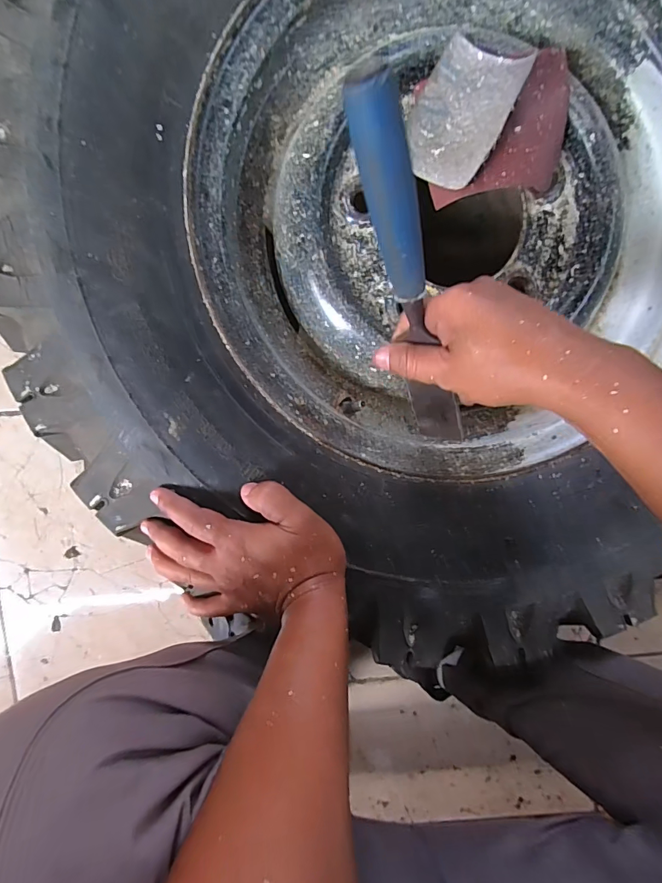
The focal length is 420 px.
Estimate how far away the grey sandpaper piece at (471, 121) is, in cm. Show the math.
Endpoints: (489, 52), (427, 183)
Real size ≈ 11.5 cm
Size in pixels = sqrt((489 - 427)^2 + (183 - 52)^2) = 145 px
Distance = focal length * real size / size in pixels = 420 * 11.5 / 145 = 33.3 cm
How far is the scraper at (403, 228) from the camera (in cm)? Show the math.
Endpoints: (364, 63), (435, 437)
Real size ≈ 23.9 cm
Size in pixels = sqrt((435 - 364)^2 + (437 - 63)^2) = 381 px
Distance = focal length * real size / size in pixels = 420 * 23.9 / 381 = 26.3 cm
